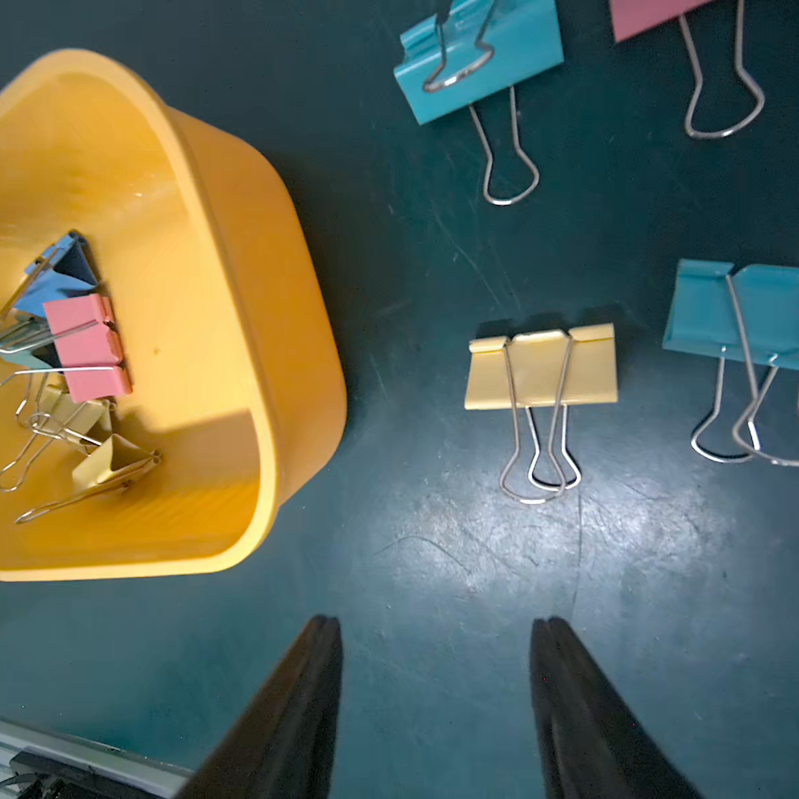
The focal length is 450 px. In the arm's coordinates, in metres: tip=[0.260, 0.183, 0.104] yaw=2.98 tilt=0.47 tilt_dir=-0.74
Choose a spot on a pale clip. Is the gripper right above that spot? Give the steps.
Pale clip: at (542, 367)
Where the gripper would land: (518, 475)
Offset right in the picture ≈ 0.009 m
Offset up in the picture ≈ 0.044 m
Picture right, in the arm's axes = (cos(yaw), sin(yaw)) = (cos(2.98), sin(2.98)) = (-0.987, 0.161)
Picture up, in the arm's axes = (-sin(yaw), cos(yaw)) = (-0.161, -0.987)
Move = offset right * picture right + offset up * picture up = 0.009 * (-0.987, 0.161) + 0.044 * (-0.161, -0.987) = (-0.016, -0.042) m
New position = tip + move = (0.260, 0.183) + (-0.016, -0.042) = (0.244, 0.141) m
Distance to move = sqrt((-0.016)^2 + (-0.042)^2) = 0.045 m
Lined up (within 0.02 m)? 0.045 >= 0.02, so no
